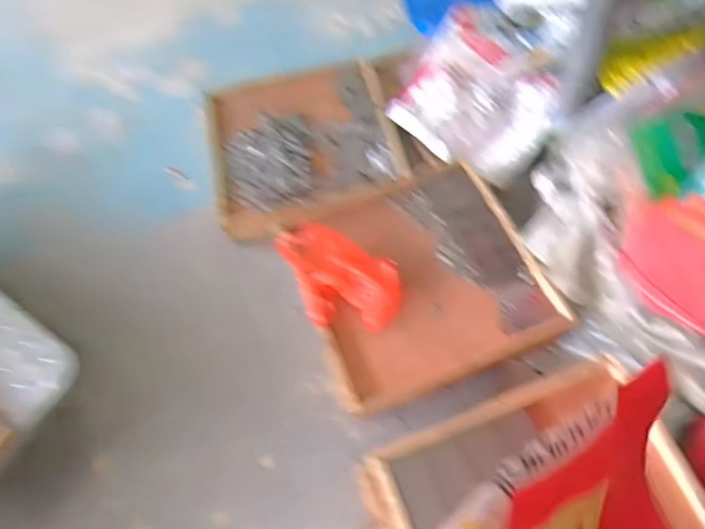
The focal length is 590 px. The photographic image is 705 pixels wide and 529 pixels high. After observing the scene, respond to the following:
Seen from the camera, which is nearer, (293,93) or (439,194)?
(439,194)

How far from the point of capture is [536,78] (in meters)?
1.28

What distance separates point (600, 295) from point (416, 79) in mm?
620

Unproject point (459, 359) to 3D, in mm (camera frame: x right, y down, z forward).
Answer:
(183, 162, 995)

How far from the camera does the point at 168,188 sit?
129.2 cm

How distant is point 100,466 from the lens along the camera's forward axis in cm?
95.2

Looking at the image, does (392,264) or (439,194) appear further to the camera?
(439,194)

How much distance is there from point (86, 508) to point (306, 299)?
472mm

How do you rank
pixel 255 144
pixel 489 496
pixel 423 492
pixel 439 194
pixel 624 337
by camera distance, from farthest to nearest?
1. pixel 255 144
2. pixel 439 194
3. pixel 624 337
4. pixel 423 492
5. pixel 489 496

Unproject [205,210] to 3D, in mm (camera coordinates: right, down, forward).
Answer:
(-318, -118, 1296)

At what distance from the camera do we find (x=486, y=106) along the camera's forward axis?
1261 mm

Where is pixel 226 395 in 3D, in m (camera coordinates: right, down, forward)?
(-0.222, 0.232, 1.050)

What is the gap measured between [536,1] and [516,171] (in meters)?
0.41

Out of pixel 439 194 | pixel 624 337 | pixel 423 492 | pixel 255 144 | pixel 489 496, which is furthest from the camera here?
pixel 255 144

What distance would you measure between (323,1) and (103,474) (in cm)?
129.9

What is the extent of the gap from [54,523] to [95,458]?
102 millimetres

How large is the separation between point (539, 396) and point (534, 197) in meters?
0.43

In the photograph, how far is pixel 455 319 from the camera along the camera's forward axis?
1023 millimetres

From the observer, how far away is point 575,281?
986mm

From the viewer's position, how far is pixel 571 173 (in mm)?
943

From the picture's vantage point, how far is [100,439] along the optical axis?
3.142 feet

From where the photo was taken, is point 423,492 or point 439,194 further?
point 439,194

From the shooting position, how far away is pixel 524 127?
1.23 m
